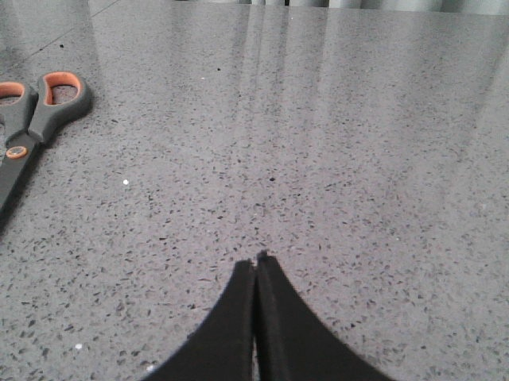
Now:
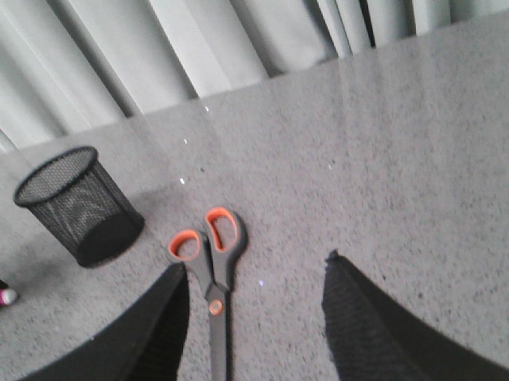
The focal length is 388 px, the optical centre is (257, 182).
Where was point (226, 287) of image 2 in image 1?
[40, 138]
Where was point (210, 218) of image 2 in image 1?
[50, 79]
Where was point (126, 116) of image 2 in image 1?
out of view
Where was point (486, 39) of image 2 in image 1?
[387, 23]
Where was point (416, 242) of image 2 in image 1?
[282, 139]
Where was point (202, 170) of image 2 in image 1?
[61, 46]
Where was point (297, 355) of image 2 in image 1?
[107, 212]
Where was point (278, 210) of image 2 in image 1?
[141, 93]
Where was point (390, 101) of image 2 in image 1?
[290, 41]
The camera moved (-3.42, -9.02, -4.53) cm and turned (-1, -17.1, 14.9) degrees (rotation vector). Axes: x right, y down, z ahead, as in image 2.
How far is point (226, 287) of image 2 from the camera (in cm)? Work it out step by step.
Same point in image 1: (40, 138)
Lens distortion: small
Without the rotation = (40, 138) rotated by (1, 17.1, -14.9) degrees = (168, 173)
Parallax in y = 173 − 287 = -114 px
Pixels from centre = 173 − 182 = -9 px
Depth = (focal length × move down − pixels from centre × move ahead) ÷ parallax = (388 × (-9.02) − (-9) × (-4.53)) ÷ (-114) = (-3499.76 − 40.77) ÷ (-114) = -3540.53 ÷ (-114) = 31.1 cm
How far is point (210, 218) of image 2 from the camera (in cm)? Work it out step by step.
Same point in image 1: (50, 79)
Lens distortion: small
Without the rotation = (50, 79) rotated by (1, 17.1, -14.9) degrees = (163, 120)
Parallax in y = 120 − 218 = -98 px
Pixels from centre = 120 − 182 = -62 px
Depth = (focal length × move down − pixels from centre × move ahead) ÷ parallax = (388 × (-9.02) − (-62) × (-4.53)) ÷ (-98) = (-3499.76 − 280.86) ÷ (-98) = -3780.62 ÷ (-98) = 38.6 cm
